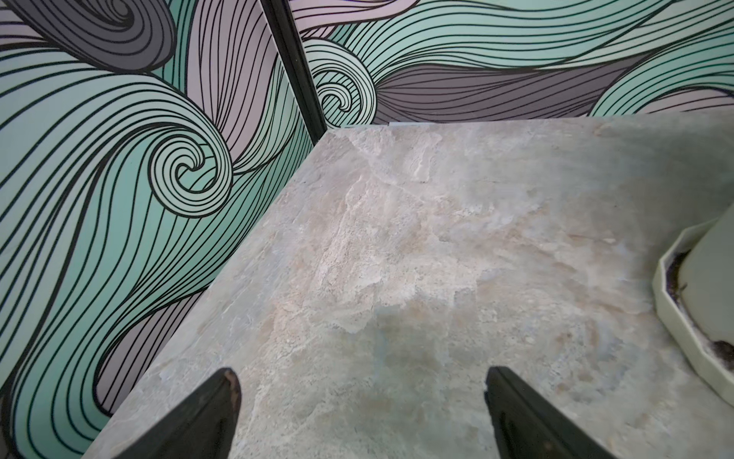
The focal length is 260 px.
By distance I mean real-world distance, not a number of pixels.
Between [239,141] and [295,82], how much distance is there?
0.519ft

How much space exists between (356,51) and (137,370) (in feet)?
1.616

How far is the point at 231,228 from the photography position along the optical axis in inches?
14.69

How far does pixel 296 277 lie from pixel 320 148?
0.255m

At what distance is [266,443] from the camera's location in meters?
0.182

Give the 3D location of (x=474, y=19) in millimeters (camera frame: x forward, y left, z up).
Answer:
(339, -147, 263)

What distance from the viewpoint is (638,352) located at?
0.563 feet

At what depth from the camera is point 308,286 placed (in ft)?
0.870

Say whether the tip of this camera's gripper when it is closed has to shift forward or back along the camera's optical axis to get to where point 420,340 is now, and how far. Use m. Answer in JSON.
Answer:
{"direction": "forward", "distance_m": 0.111}

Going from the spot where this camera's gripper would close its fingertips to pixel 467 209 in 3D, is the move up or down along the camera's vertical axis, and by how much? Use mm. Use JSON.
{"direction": "up", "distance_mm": 74}

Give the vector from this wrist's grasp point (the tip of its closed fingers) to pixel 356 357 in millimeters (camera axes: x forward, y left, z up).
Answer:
(113, 5, -45)

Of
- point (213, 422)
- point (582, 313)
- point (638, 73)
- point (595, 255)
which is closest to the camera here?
point (213, 422)

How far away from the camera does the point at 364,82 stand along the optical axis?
438 mm

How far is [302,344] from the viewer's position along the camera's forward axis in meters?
0.226

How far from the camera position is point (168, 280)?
30.0 cm

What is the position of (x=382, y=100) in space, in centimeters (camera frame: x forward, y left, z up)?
(44.8, -3.4, 21.6)

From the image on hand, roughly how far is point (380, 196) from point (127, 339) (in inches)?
12.40

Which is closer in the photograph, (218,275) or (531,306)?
(531,306)

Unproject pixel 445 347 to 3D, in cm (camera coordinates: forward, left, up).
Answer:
(19.9, -6.4, -8.4)

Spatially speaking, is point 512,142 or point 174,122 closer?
point 174,122

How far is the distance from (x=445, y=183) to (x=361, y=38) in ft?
0.843

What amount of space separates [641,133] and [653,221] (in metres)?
0.147

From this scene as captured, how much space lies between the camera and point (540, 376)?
174 millimetres

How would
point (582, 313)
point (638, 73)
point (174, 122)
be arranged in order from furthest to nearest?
point (638, 73), point (174, 122), point (582, 313)

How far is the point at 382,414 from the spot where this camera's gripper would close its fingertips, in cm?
10.9

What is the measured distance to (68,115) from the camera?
21.4 centimetres
